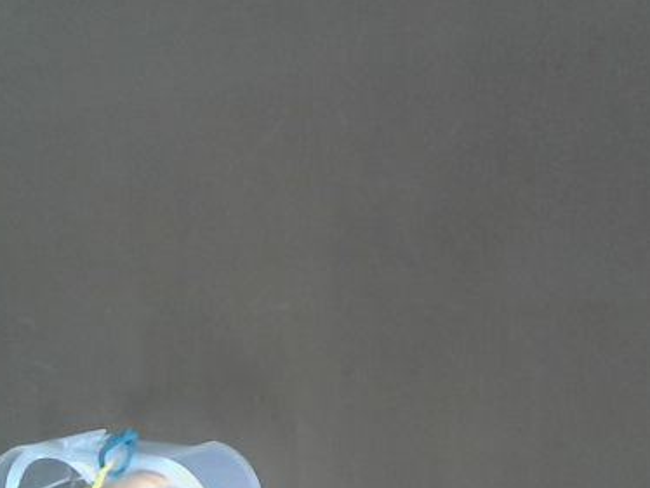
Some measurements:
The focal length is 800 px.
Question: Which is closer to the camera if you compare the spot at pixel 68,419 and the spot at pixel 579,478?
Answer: the spot at pixel 579,478

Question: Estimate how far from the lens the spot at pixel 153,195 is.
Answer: 31cm

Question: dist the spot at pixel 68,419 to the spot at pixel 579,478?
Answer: 21cm

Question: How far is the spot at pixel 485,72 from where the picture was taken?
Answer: 25cm

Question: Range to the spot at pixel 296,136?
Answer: 28cm

